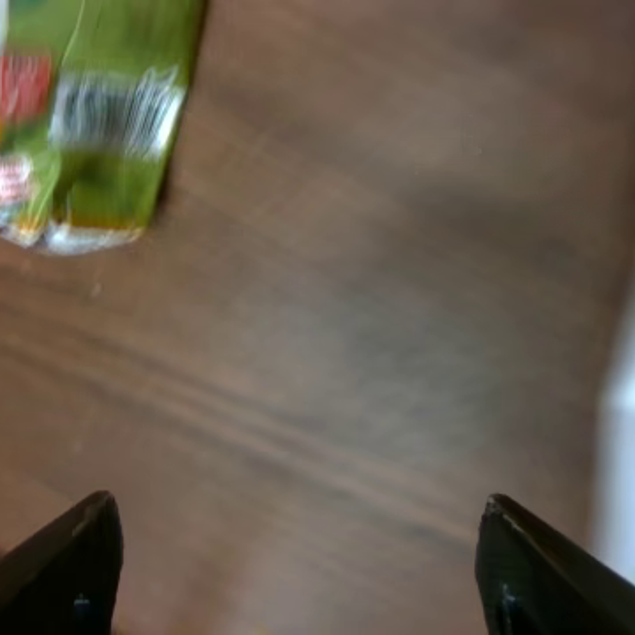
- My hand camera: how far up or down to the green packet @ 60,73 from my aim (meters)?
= 0.067 up
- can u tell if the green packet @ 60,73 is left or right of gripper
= left
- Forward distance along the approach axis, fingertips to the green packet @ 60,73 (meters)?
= 0.073
